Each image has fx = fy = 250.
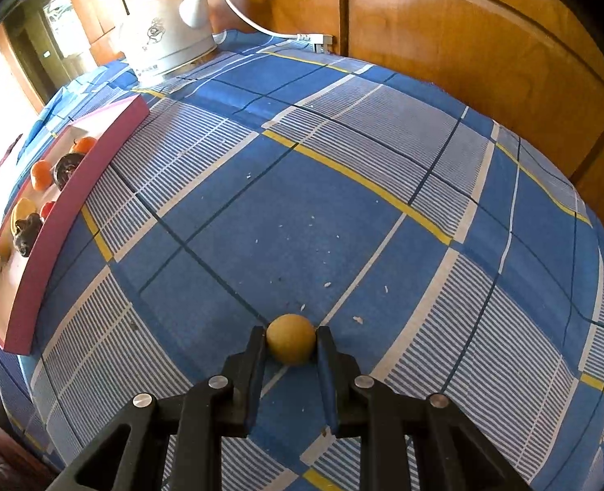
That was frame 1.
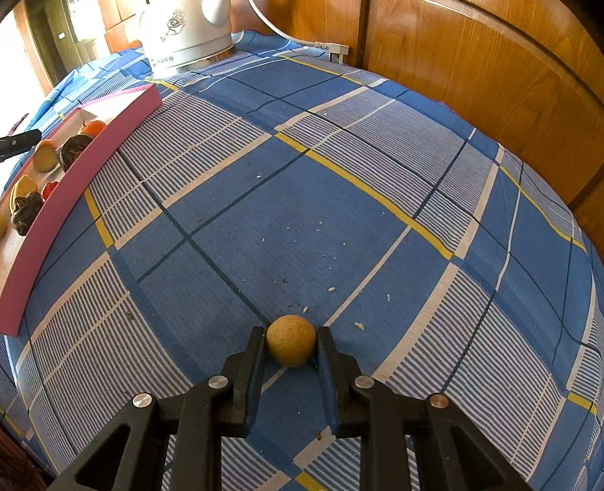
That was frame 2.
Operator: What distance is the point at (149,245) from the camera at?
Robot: 5.6 in
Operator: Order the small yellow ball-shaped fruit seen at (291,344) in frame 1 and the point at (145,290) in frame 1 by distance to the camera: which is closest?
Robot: The small yellow ball-shaped fruit seen at (291,344) in frame 1
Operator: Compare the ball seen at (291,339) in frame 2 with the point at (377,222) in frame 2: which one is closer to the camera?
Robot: The ball seen at (291,339) in frame 2
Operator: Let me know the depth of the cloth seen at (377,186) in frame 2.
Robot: 6.8 in
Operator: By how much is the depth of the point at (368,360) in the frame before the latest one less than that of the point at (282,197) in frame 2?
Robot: 2.0 in
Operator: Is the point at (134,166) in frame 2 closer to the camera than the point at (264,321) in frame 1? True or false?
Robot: False
